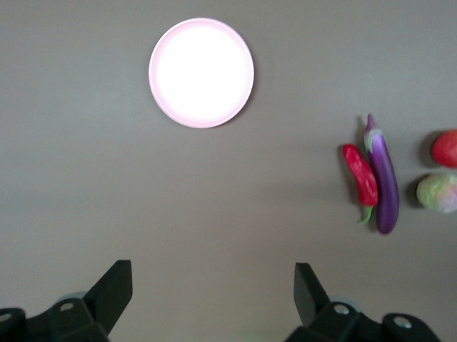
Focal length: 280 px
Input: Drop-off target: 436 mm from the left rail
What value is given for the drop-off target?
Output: The drop-off target is given as 436 mm from the left rail.
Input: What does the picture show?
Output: A pink-rimmed plate, a red chili pepper, a purple eggplant, a round red item and a pale green and pinkish round item lie on a grey surface, with two black gripper fingers at the bottom edge.
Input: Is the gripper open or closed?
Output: It is open.
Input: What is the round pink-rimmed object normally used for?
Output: Serving or holding food
